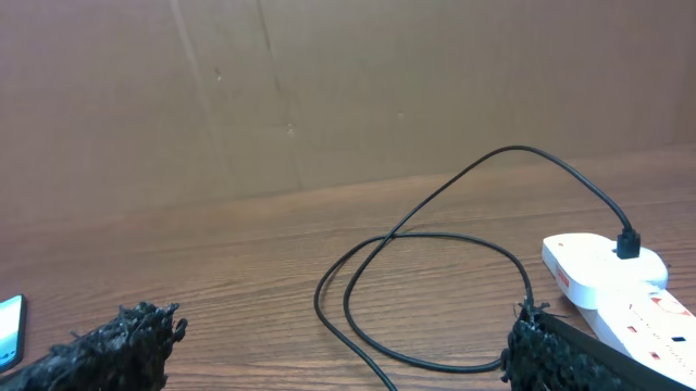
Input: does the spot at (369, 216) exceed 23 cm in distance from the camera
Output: Yes
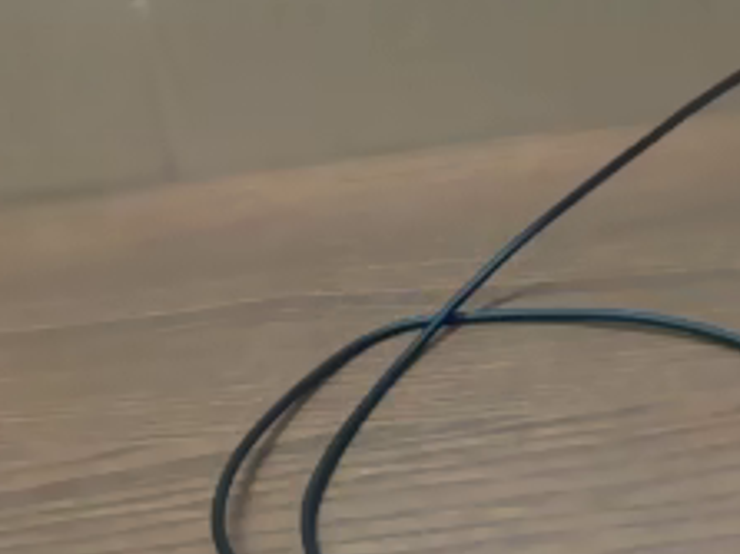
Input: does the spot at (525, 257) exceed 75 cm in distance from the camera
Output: No
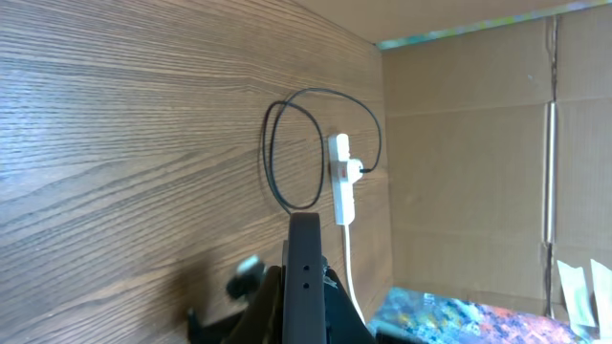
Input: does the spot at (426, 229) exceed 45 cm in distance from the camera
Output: Yes
